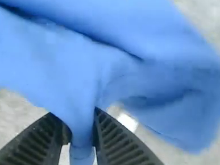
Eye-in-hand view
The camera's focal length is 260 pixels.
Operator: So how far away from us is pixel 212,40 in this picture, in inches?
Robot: 8 inches, roughly.
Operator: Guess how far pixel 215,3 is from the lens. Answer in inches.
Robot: The camera is 7 inches from pixel 215,3.
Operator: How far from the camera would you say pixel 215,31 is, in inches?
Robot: About 8 inches.
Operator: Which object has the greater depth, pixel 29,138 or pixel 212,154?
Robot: It would be pixel 212,154.
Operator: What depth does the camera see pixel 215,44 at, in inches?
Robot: Pixel 215,44 sits about 8 inches away.
